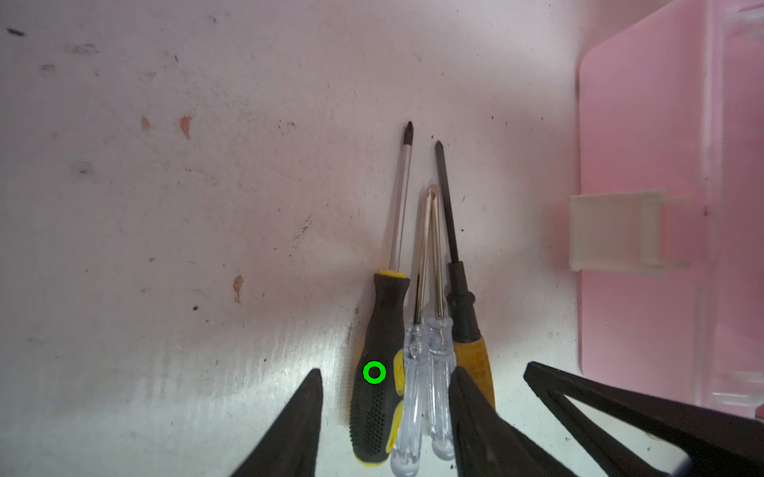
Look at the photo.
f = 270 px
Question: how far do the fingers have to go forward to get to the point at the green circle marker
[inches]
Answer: Approximately 0.9 in.

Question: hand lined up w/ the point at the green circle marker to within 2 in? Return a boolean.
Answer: True

